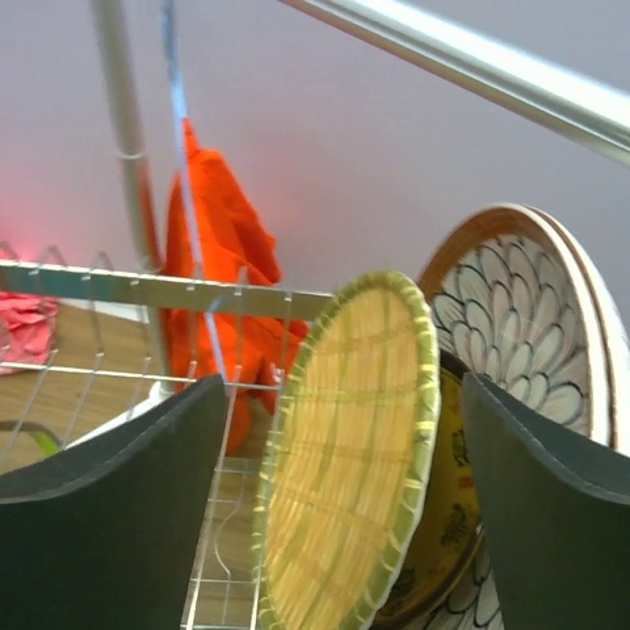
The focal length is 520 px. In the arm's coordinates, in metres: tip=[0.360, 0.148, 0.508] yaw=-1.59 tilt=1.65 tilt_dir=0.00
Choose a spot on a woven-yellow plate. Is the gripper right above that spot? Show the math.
Woven-yellow plate: pixel (351, 452)
Going straight down, the gripper lands at: (307, 550)
Gap right in the image ≈ 0.015 m
Gap up in the image ≈ 0.034 m
Image right, in the arm's axes = (cos(yaw), sin(yaw)) = (cos(-1.59), sin(-1.59)) = (-0.019, -1.000)
Image up, in the arm's axes = (-sin(yaw), cos(yaw)) = (1.000, -0.019)
Move = gap right × image right + gap up × image up = 0.015 × (-0.019, -1.000) + 0.034 × (1.000, -0.019) = (0.034, -0.016) m
New position = tip + move = (0.360, 0.148) + (0.034, -0.016) = (0.394, 0.132) m
Distance to move = √(0.034² + (-0.016)²) = 0.038 m
Lined up (within 0.02 m)? 0.038 ≥ 0.02, so no
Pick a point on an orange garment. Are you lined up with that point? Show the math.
Orange garment: pixel (222, 226)
Going straight down, the gripper lands at: (307, 550)
Gap right in the image ≈ -0.096 m
Gap up in the image ≈ 0.299 m
Image right, in the arm's axes = (cos(yaw), sin(yaw)) = (cos(-1.59), sin(-1.59)) = (-0.019, -1.000)
Image up, in the arm's axes = (-sin(yaw), cos(yaw)) = (1.000, -0.019)
Move = gap right × image right + gap up × image up = -0.096 × (-0.019, -1.000) + 0.299 × (1.000, -0.019) = (0.301, 0.090) m
New position = tip + move = (0.360, 0.148) + (0.301, 0.090) = (0.661, 0.238) m
Distance to move = √(0.301² + 0.090²) = 0.314 m
Lined up (within 0.02 m)? 0.314 ≥ 0.02, so no
